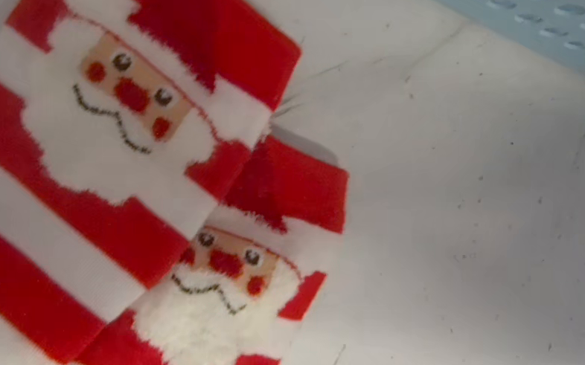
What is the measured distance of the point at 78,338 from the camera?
0.463 ft

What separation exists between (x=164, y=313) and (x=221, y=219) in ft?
0.115

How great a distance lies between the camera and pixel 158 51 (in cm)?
15.4

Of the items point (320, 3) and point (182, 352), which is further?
point (320, 3)

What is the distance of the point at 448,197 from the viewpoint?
0.224 meters

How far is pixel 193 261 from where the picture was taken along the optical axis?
0.522ft

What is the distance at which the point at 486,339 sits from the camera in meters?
0.239

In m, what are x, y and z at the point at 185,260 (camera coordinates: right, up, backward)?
(-0.035, -0.023, -0.158)

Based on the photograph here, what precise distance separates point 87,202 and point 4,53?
4.8 cm

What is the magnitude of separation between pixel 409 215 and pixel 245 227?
76mm

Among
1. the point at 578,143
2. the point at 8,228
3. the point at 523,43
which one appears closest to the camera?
the point at 8,228

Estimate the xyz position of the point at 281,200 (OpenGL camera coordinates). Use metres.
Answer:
(-0.005, -0.006, -0.177)

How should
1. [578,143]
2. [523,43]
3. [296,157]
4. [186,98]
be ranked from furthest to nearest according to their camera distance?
[578,143] > [523,43] > [296,157] > [186,98]

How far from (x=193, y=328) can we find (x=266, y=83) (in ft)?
0.256

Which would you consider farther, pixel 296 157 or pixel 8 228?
pixel 296 157

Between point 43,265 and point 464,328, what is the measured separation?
6.94 inches

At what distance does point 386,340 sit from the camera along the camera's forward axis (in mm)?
212

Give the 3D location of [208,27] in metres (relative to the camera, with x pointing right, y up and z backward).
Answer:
(-0.028, 0.046, -0.156)

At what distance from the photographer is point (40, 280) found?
5.40 inches

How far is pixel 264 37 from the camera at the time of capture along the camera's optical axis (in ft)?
0.533

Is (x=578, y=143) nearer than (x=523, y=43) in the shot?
No

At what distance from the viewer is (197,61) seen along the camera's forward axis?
0.516 feet

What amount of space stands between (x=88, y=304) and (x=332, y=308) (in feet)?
0.309
